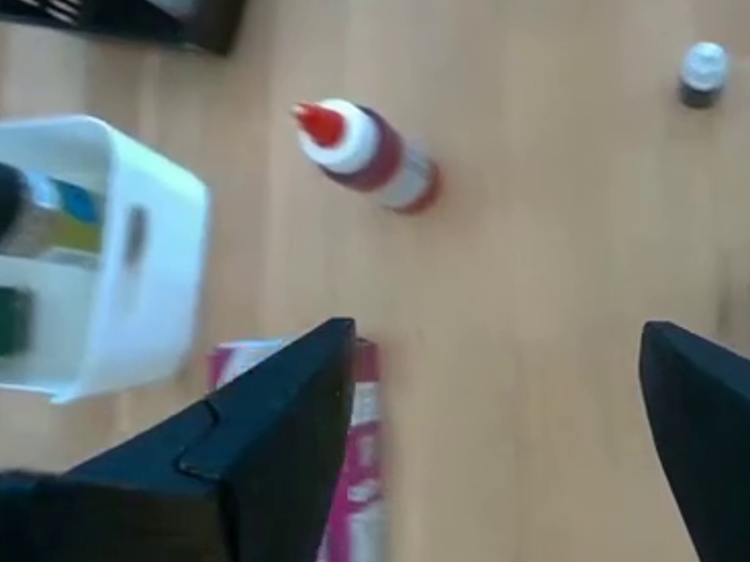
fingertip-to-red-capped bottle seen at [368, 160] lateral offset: 1.5 inches to the left
